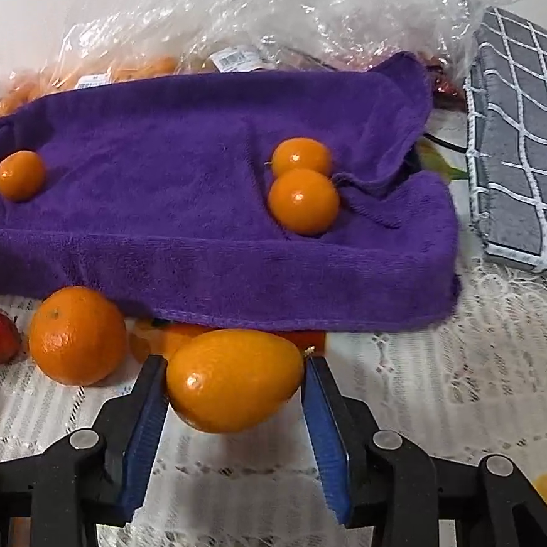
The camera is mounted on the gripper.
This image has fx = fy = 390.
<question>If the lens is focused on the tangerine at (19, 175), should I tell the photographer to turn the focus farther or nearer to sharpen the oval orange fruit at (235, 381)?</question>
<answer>nearer</answer>
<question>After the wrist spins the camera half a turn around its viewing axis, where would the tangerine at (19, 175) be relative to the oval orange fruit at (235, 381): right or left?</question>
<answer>right</answer>
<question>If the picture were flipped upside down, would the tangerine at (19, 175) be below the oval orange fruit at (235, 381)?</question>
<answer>yes</answer>
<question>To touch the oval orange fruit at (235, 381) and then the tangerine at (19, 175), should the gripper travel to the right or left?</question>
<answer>left</answer>
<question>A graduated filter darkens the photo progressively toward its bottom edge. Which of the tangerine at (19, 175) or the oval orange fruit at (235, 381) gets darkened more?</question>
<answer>the oval orange fruit</answer>
